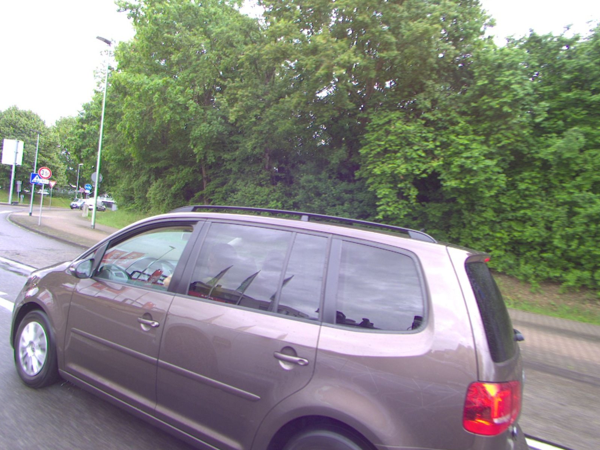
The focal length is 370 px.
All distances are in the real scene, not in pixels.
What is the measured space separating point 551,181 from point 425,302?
40.2 ft

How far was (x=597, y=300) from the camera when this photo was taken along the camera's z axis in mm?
11583

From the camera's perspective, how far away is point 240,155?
784 inches

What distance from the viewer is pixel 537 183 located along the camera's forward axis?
12502 mm

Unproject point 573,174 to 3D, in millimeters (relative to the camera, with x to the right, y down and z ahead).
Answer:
(8695, -1546, 12024)

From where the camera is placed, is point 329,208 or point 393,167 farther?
point 329,208

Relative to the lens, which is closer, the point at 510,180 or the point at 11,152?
the point at 510,180

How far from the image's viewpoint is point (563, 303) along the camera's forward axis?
38.4ft

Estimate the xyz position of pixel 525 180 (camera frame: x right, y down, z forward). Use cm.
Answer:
(763, -144, 1274)

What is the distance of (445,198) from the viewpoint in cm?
1436

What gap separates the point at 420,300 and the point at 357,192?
13.3 meters

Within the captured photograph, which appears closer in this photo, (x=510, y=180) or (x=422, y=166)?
(x=422, y=166)

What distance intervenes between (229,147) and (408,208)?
12.7m

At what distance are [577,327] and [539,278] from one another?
4.09 m

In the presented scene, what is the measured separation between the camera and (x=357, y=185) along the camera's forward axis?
15.9 meters

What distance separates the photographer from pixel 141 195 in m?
28.3

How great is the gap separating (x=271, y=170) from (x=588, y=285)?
583 inches

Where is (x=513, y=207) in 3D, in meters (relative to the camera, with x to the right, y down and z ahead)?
(7.47, -0.58, 13.17)

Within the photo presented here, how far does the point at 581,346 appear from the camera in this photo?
23.7ft

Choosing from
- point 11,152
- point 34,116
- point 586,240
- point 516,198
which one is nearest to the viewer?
point 586,240

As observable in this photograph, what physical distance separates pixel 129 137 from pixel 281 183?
10120 mm

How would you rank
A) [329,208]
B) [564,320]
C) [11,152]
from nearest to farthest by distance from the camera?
[564,320] → [329,208] → [11,152]

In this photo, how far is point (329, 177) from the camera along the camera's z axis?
16923mm
